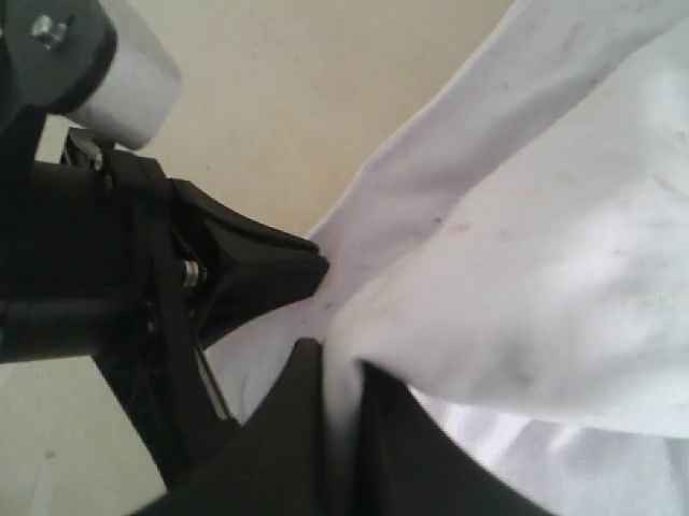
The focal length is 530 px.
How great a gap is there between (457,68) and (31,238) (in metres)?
0.206

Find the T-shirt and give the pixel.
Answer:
(517, 269)

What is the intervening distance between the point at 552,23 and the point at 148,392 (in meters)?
0.211

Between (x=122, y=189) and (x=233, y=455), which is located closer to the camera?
(x=233, y=455)

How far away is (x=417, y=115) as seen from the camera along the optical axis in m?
0.252

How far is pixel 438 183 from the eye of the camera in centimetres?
24.4

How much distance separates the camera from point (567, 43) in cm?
22.3

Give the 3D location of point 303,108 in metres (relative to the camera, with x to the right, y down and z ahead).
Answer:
(-0.022, -0.071, 0.297)

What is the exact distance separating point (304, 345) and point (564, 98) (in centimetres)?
16.5

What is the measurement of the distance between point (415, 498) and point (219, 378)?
0.231 m

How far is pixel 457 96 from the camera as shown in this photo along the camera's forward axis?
0.788ft

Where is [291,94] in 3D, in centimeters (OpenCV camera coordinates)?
(-2.9, -8.0, 30.2)

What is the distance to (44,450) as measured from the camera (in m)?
0.319

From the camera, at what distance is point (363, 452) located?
0.080m

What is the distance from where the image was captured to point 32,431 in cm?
32.7

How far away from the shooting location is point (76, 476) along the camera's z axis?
304 mm

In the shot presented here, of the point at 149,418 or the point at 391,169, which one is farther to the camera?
the point at 391,169

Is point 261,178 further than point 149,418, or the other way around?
point 261,178
